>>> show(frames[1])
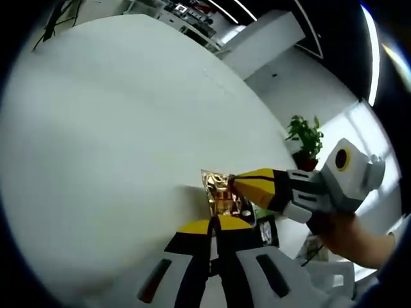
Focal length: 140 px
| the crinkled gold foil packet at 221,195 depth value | 137 mm. |
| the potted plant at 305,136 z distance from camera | 773 mm. |
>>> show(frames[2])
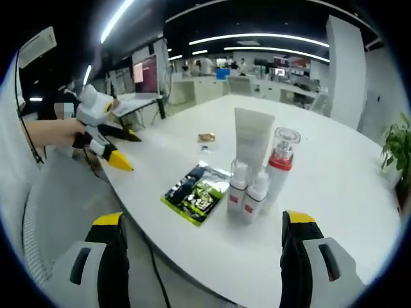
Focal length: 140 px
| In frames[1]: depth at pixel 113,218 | 78 mm. |
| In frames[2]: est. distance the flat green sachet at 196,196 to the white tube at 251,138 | 179 mm. |
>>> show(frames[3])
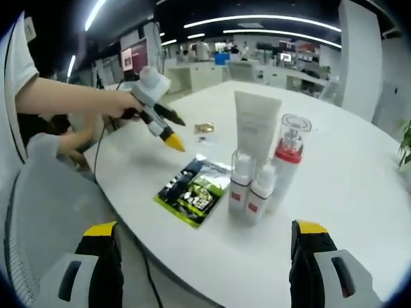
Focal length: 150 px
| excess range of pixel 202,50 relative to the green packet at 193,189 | 3666 mm. |
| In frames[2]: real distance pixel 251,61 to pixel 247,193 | 5585 mm. |
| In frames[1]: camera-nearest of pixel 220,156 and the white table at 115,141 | The white table at 115,141. |
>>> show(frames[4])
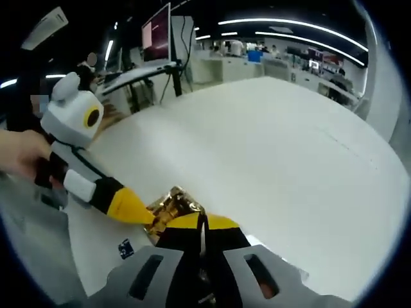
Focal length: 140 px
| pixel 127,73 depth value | 467 mm. |
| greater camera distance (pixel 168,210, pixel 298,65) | Pixel 298,65. |
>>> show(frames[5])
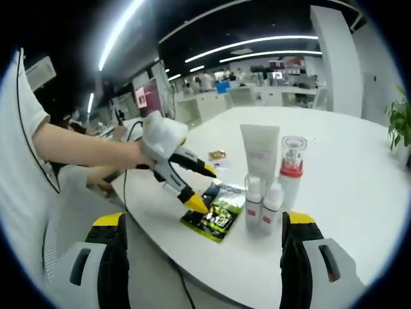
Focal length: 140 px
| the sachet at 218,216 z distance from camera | 278 mm. |
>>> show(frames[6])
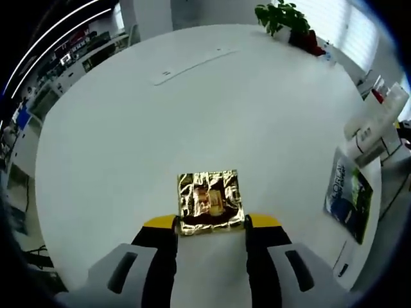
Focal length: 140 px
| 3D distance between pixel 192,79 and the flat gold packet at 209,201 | 248 mm. |
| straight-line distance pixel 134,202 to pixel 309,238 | 238 mm. |
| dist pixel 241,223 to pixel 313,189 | 118 mm. |
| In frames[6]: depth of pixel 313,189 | 148 mm. |
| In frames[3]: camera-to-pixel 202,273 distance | 166 mm. |
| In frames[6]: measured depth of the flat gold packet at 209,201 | 143 mm. |
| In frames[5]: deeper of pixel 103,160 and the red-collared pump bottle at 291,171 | Pixel 103,160. |
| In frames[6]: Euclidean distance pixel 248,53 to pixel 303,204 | 469 mm. |
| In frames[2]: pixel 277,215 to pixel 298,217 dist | 185 mm. |
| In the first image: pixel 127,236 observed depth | 78 mm. |
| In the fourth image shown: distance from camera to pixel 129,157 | 241 mm. |
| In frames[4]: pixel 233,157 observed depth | 217 mm. |
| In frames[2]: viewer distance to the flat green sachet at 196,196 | 293 mm. |
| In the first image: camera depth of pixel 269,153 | 437 mm. |
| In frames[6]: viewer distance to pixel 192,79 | 265 mm. |
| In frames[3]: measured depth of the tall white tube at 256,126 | 180 mm. |
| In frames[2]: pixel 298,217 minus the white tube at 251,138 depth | -110 mm. |
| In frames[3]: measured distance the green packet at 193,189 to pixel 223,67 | 2547 mm. |
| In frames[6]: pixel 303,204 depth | 140 mm. |
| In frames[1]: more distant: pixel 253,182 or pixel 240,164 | Pixel 240,164. |
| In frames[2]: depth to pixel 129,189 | 317 mm. |
